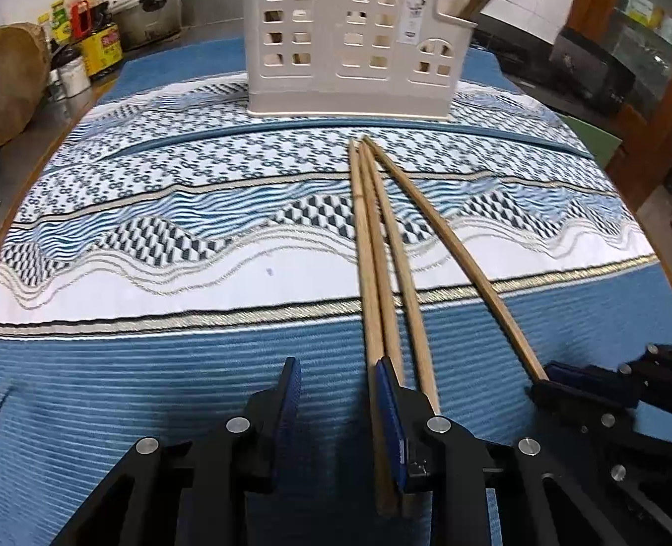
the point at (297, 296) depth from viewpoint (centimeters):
15.2
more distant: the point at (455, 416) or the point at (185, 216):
point at (185, 216)
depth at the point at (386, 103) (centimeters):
23.8
